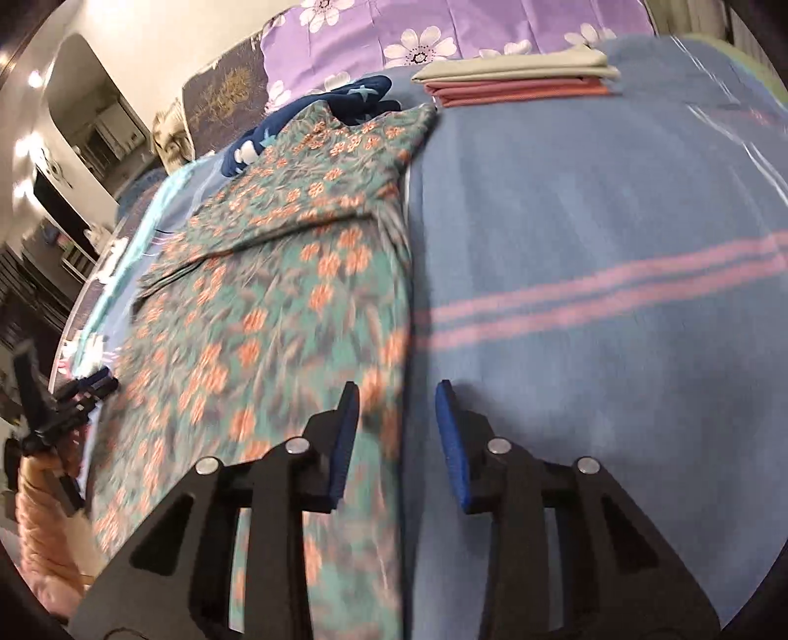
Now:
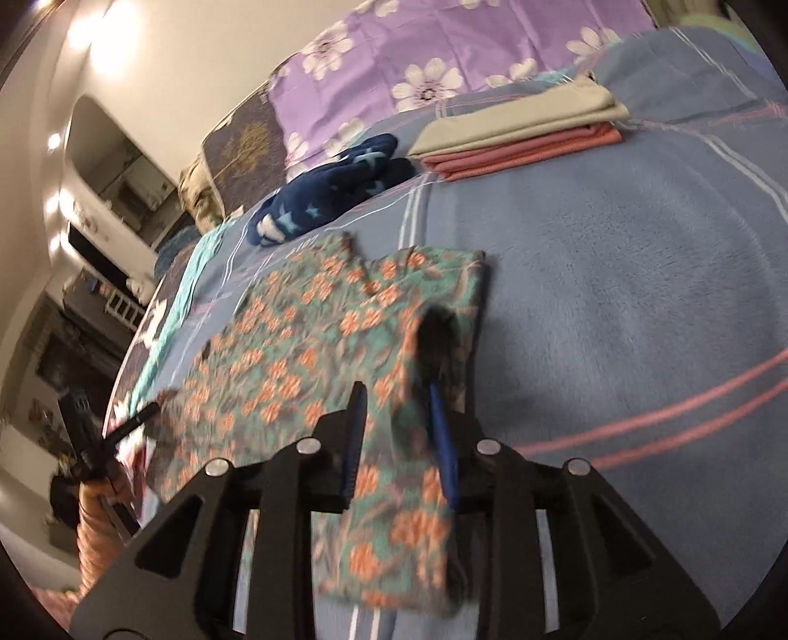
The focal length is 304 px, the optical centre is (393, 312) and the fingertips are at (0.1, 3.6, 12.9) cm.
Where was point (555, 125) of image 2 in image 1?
[551, 72]
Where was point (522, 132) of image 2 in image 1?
[521, 73]
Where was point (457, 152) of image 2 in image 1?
[458, 81]
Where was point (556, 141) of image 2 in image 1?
[552, 85]
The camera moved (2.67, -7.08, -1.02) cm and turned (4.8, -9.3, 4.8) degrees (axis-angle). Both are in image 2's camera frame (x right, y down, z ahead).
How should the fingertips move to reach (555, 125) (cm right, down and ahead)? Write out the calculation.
In image 1: (551, 72)
Lens distortion: too large to triangulate
Estimated depth ~ 19.9 cm
Right of the camera ~ 14.1 cm
Down from the camera ~ -16.3 cm
From the fingertips = (right, down, depth) - fingertips = (14.1, -16.3, 19.9) - (0.1, 3.6, 12.9) = (14.0, -19.9, 7.0) cm
Would the fingertips close on that exact spot? no
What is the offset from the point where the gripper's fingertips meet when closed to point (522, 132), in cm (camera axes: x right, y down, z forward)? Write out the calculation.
In image 1: (521, 73)
Lens distortion: too large to triangulate
Estimated depth ~ 21.8 cm
Right of the camera ~ 11.5 cm
Down from the camera ~ -16.1 cm
From the fingertips = (right, down, depth) - fingertips = (11.5, -16.1, 21.8) - (0.1, 3.6, 12.9) = (11.4, -19.7, 8.9) cm
Would the fingertips close on that exact spot? no
